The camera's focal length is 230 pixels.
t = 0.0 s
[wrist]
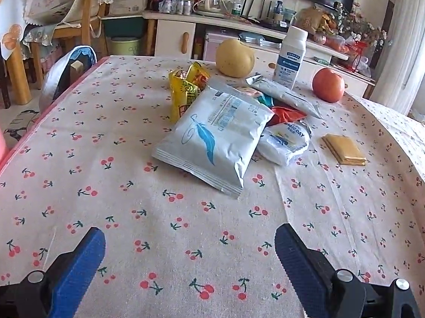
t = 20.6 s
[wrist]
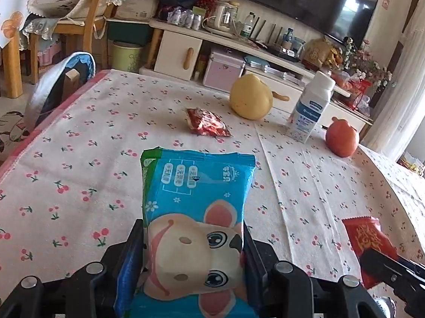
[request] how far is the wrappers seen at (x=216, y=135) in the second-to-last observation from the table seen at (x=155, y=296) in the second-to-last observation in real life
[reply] I get 16 cm.
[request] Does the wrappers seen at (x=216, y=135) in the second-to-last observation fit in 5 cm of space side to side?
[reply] No
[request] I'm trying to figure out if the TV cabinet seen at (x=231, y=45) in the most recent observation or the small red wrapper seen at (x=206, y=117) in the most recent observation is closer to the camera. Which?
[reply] The small red wrapper is nearer the lens.
